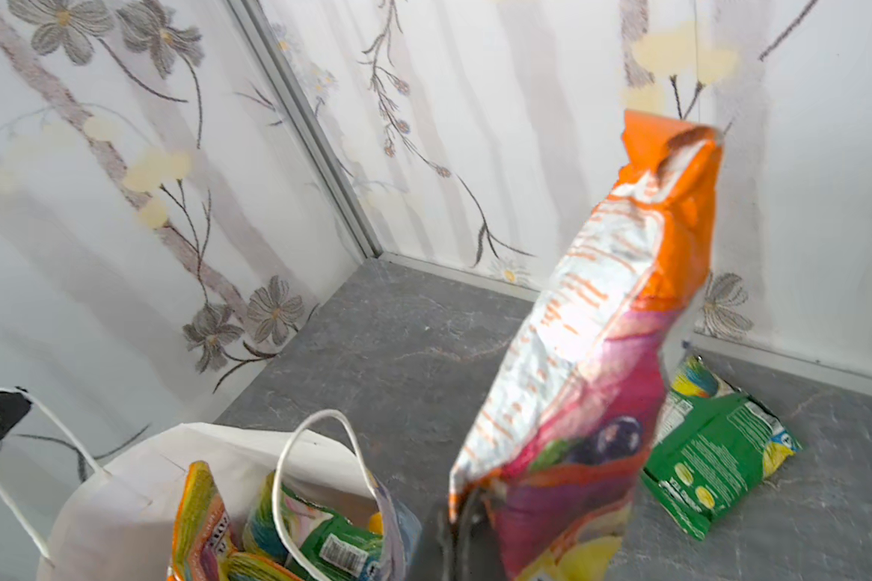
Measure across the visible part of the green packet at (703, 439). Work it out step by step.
Physical size ≈ 13.4 cm
Opposite edges: (649, 490), (751, 397)
Size in the image = sqrt((751 - 649)^2 + (490 - 397)^2) = 138 px
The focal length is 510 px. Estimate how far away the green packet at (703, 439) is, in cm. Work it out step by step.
Depth = focal length * physical size / size in the image = 510 * 13.4 / 138 = 49.5 cm
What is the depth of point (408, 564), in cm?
8.2
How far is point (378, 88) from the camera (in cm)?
70.9
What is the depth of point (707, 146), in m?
0.090
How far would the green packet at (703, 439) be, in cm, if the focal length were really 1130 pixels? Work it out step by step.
Depth = focal length * physical size / size in the image = 1130 * 13.4 / 138 = 109.7 cm
